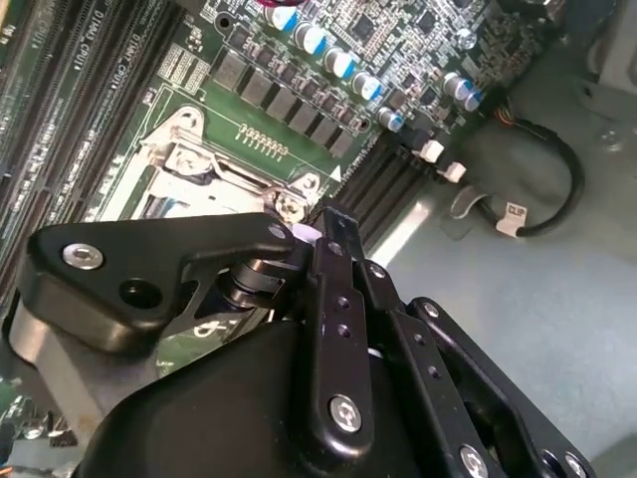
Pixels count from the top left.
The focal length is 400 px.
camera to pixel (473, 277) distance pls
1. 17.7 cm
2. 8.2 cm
1
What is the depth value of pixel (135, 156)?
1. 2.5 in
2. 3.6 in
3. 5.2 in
3
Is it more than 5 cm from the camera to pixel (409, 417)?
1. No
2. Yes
2
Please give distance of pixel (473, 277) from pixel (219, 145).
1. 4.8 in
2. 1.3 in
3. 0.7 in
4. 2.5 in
1
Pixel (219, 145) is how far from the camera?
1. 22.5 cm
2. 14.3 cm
2
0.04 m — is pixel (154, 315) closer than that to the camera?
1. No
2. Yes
1
